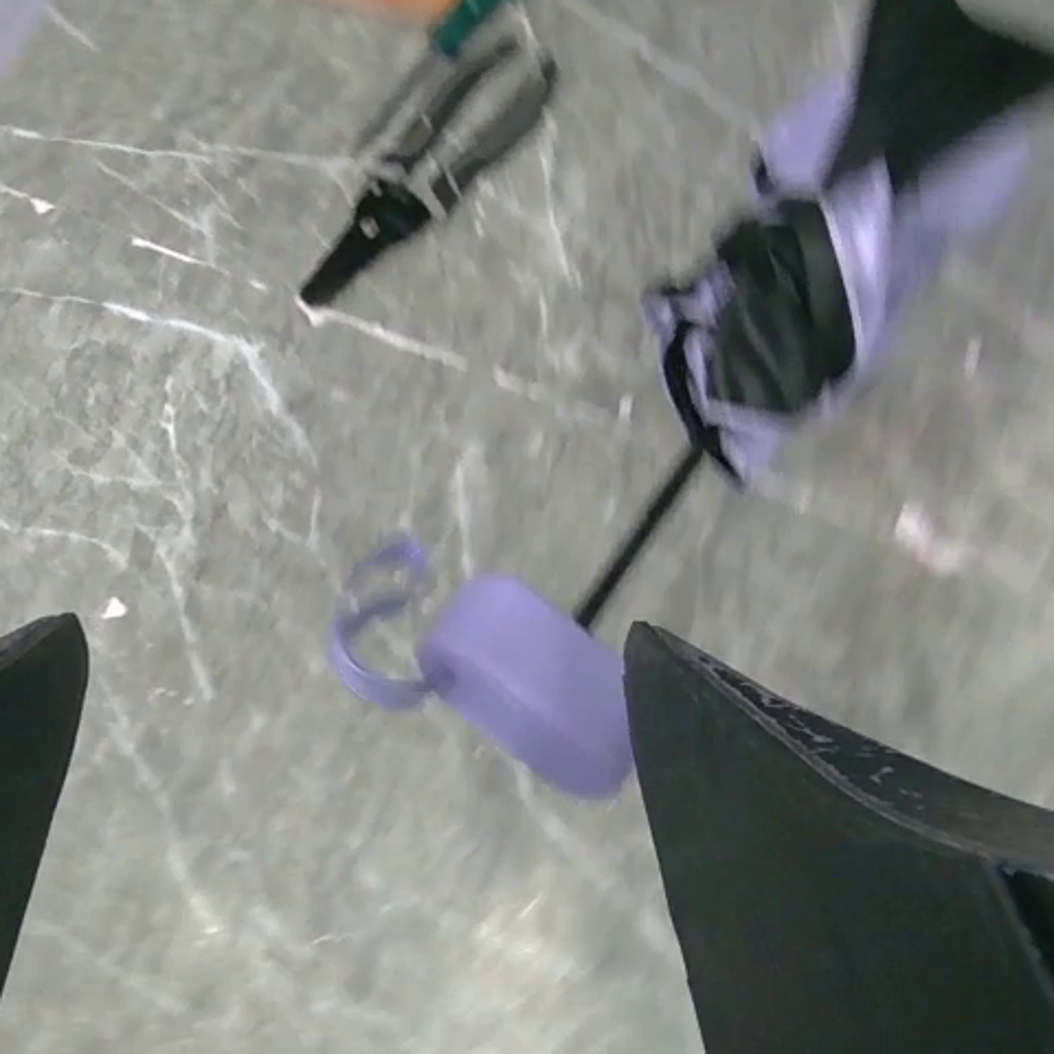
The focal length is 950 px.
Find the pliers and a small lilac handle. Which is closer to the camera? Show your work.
Pliers: pixel (409, 196), depth ≈ 47.9 cm
Small lilac handle: pixel (356, 620), depth ≈ 42.8 cm
Compare the depths: 42.8 < 47.9
Closer: small lilac handle
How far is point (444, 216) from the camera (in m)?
0.472
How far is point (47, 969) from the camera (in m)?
0.419
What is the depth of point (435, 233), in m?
0.477
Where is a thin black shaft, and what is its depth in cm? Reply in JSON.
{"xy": [675, 484], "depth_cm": 40.6}
